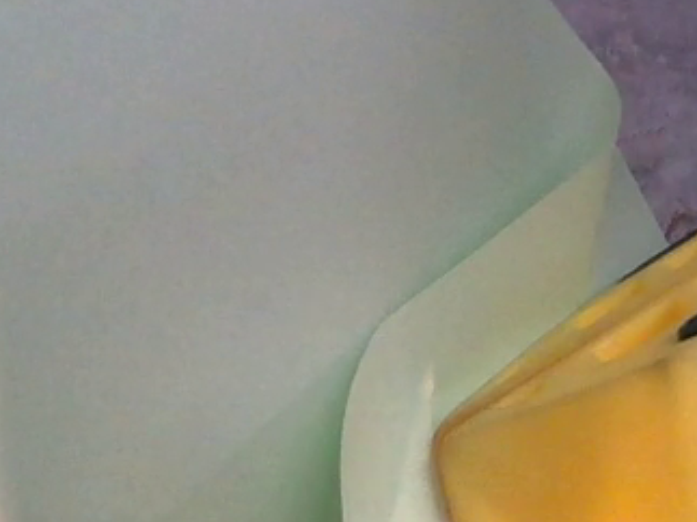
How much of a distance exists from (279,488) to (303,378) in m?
0.012

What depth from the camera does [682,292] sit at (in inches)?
3.48

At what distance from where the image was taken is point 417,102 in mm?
108

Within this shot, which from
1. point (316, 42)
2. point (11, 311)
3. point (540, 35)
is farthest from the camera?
point (540, 35)

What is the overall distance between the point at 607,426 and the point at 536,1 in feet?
0.223

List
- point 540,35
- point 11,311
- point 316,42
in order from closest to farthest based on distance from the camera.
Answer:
1. point 11,311
2. point 316,42
3. point 540,35

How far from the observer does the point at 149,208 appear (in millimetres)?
88

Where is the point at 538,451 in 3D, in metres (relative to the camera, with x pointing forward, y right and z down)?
(0.086, 0.019, 0.019)

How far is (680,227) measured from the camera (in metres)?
0.134

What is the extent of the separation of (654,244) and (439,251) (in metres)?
0.042

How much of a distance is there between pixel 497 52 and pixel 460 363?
0.141 ft

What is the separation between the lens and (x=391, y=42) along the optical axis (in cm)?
10.7

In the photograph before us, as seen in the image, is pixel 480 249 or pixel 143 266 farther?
pixel 480 249

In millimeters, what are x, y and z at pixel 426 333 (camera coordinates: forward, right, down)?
(103, 9, 9)

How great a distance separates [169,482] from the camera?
0.279 feet

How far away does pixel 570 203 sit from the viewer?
120 mm

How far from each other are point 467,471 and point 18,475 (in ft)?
0.158

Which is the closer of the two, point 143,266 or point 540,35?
point 143,266

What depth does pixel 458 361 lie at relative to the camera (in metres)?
0.105

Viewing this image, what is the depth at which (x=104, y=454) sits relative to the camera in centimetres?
8.2

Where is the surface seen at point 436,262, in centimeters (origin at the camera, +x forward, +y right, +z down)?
(10.7, 1.1, 0.0)

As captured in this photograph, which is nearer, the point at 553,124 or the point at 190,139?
the point at 190,139
